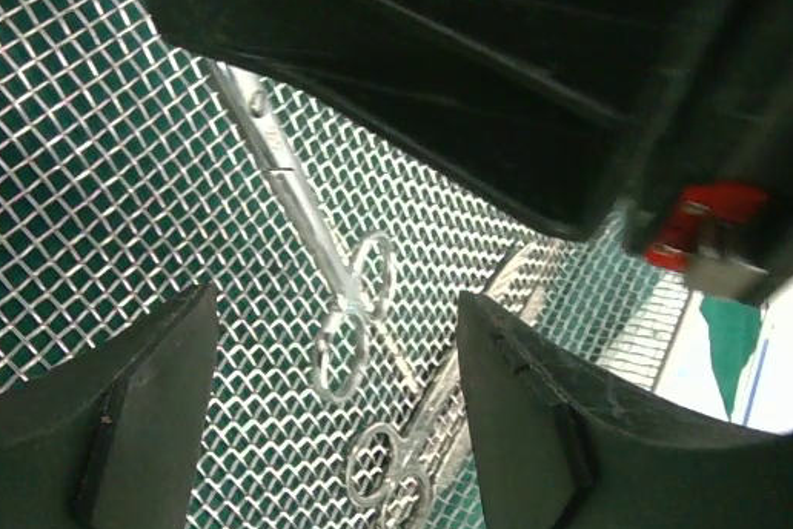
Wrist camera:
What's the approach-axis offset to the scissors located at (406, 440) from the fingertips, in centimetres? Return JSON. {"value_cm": 1.1}
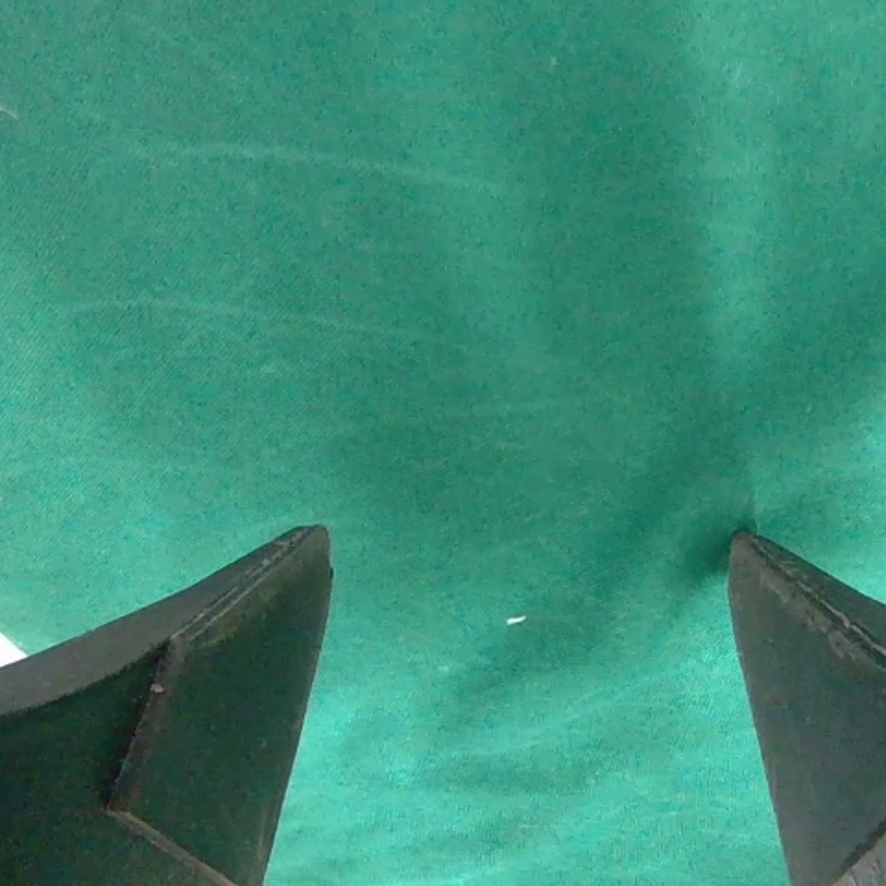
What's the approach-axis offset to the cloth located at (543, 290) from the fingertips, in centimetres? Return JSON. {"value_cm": 2.1}
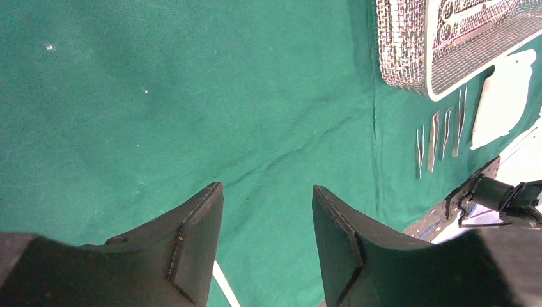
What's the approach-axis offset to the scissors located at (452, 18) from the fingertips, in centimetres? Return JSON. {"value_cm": 29.3}
